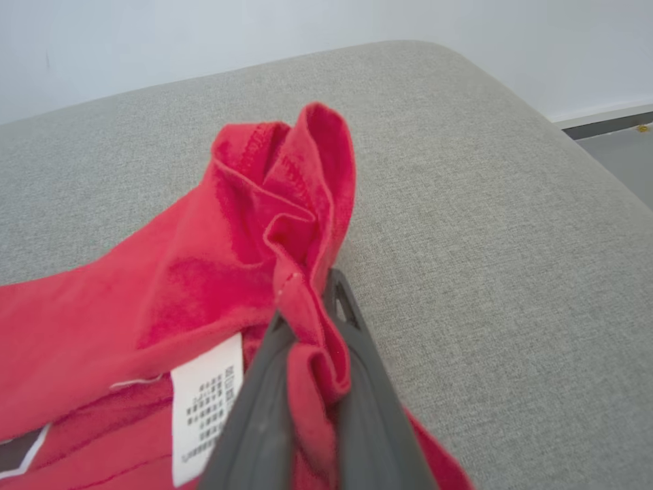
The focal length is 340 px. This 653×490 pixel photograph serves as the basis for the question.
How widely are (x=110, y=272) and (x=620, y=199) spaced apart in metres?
0.290

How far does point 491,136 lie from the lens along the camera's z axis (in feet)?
0.783

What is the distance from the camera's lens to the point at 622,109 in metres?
0.673

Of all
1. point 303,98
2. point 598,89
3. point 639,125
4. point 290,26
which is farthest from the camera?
point 639,125

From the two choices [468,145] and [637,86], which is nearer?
[468,145]

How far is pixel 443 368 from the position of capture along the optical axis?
0.448 feet

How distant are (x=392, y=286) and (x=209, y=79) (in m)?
0.285

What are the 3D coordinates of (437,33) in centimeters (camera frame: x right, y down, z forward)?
(16.6, -31.6, 51.5)

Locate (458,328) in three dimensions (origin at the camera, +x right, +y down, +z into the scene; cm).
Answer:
(6.0, 3.7, 14.7)

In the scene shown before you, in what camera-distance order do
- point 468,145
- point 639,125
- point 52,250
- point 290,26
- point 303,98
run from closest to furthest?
1. point 52,250
2. point 468,145
3. point 303,98
4. point 290,26
5. point 639,125

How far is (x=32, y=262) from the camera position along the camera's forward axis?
18.3 cm

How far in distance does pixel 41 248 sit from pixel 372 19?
0.494 m

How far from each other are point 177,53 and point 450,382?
20.72 inches

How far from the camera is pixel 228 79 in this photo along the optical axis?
1.072 ft

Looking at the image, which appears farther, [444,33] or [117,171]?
[444,33]

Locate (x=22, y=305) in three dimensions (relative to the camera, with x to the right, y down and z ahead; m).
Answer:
(-0.151, 0.030, 0.160)

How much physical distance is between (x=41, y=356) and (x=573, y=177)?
0.304m

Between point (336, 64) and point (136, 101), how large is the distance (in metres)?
0.189

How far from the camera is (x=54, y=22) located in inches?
16.37

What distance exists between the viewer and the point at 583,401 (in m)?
0.124

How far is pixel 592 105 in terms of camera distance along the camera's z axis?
65.0cm

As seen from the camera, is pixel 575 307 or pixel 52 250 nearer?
pixel 575 307

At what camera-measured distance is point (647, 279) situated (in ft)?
0.518
